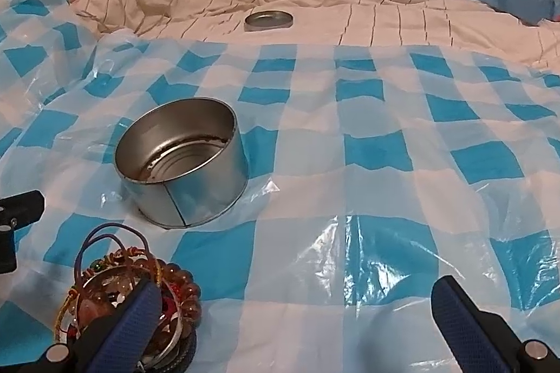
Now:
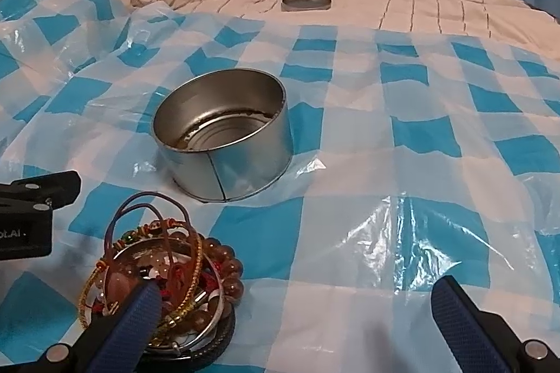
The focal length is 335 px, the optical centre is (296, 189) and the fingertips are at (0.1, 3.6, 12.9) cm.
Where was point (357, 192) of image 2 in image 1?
[307, 213]
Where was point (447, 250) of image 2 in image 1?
[396, 265]
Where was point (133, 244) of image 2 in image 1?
[100, 272]
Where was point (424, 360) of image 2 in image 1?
[373, 371]
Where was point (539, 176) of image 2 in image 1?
[495, 183]
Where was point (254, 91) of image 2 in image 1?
[210, 118]
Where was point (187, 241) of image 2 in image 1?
[147, 267]
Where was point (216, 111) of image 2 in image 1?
[176, 139]
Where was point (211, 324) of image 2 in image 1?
[171, 344]
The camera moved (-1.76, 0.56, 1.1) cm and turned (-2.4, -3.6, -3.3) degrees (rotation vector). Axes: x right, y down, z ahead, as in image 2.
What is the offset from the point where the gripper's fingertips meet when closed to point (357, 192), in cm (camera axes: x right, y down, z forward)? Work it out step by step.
Match in image 1: (307, 213)
Lens distortion: small
With the camera's turn undone = (307, 213) rotated by (2.4, 3.6, 3.3) degrees = (327, 200)
Shift in x = 327 − 357 = -30 px
Pixels from centre = 327 − 296 = 31 px
Depth = (focal length × move right − pixels from centre × move ahead) / shift = (335 × (-1.76) − 31 × 1.1) / (-30) = (-589.6 − 34.1) / (-30) = -623.7 / (-30) = 20.8 cm
Right of the camera = (x − centre x) × depth / focal length = (357 − 296) × 20.8 / 335 = 3.8 cm
Down from the camera = (y − centre y) × depth / focal length = (192 − 189) × 20.8 / 335 = 0.2 cm
From the fingertips = (right, down, depth) − fingertips = (3.8, 0.2, 20.8) − (0.1, 3.6, 12.9) = (3.7, -3.4, 7.9) cm
Would the fingertips close on that exact spot? no
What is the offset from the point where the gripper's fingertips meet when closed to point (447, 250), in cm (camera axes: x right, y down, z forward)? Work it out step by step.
Match in image 1: (396, 265)
Lens distortion: too large to triangulate
Depth ≈ 17.9 cm
Right of the camera ≈ 8.8 cm
Down from the camera ≈ 3.6 cm
From the fingertips = (right, down, depth) − fingertips = (8.8, 3.6, 17.9) − (0.1, 3.6, 12.9) = (8.7, 0.0, 5.0) cm
Would the fingertips close on that exact spot? no
